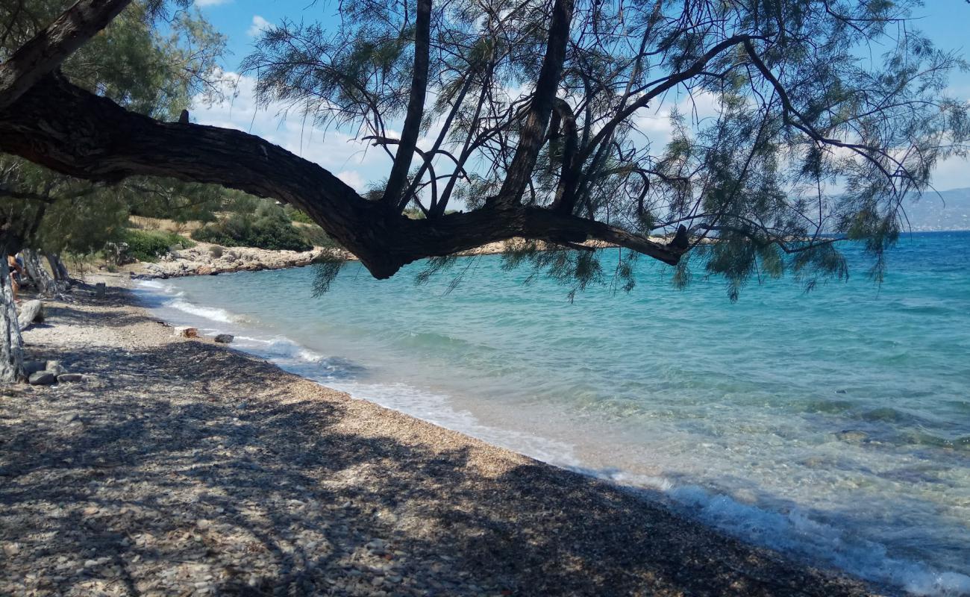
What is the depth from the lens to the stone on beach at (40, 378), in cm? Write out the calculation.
Edge pixels: (27, 378), (57, 378)
Real size parallel to the image plane ~ 30.1 cm
Apparent size = 57 - 27 = 30 px
Focal length ~ 690 px
Distance = focal length * real size / apparent size = 690 * 30.1 / 30 = 692.3 cm
